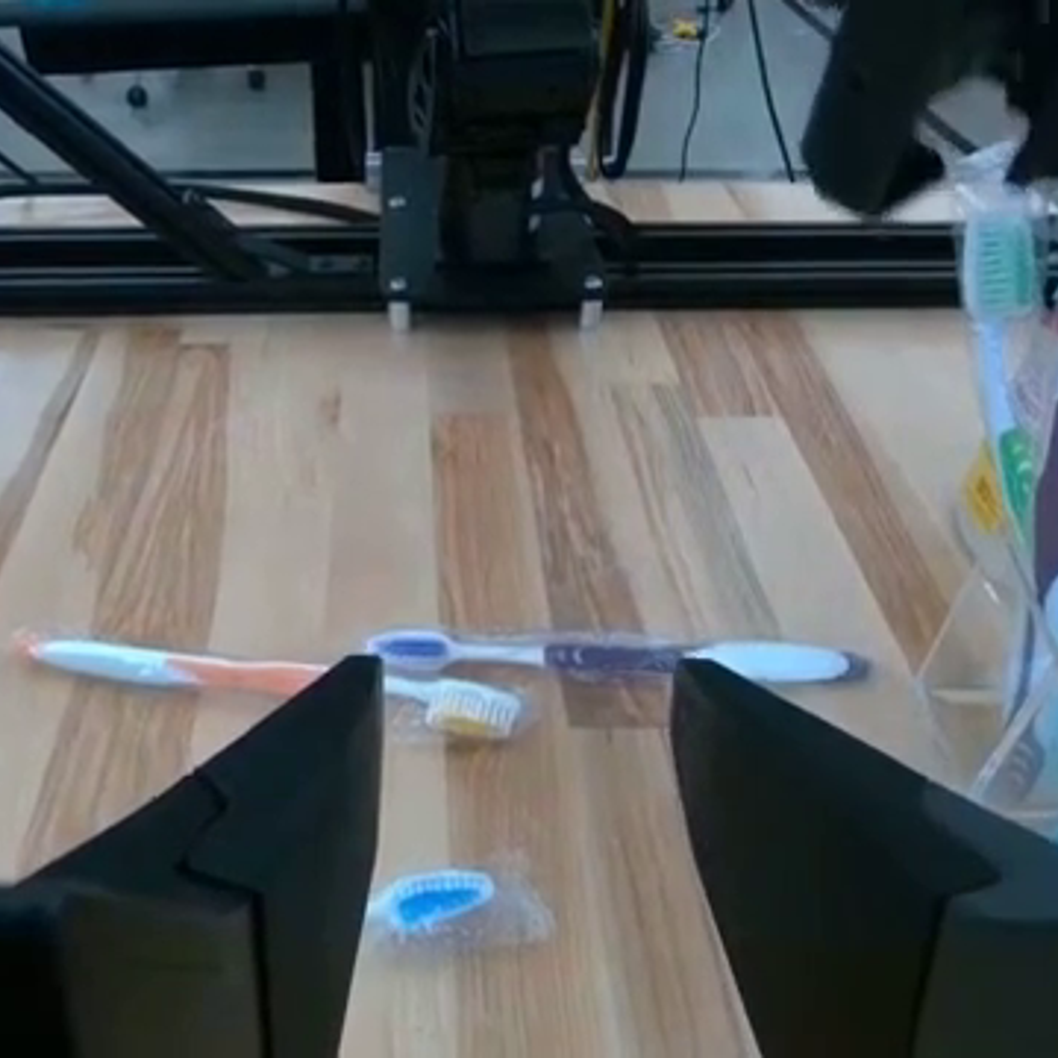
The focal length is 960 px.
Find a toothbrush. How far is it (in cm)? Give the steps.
Location: (415, 648)
Endpoints: (365, 648), (865, 666)
Size in pixels = sqrt((865 - 365)^2 + (666 - 648)^2) = 500 px
Physical size: about 18.6 cm
Depth = focal length * physical size / size in pixels = 960 * 18.6 / 500 = 35.7 cm
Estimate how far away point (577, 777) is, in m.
0.320
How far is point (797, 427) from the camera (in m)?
0.468
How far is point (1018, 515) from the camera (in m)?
0.285
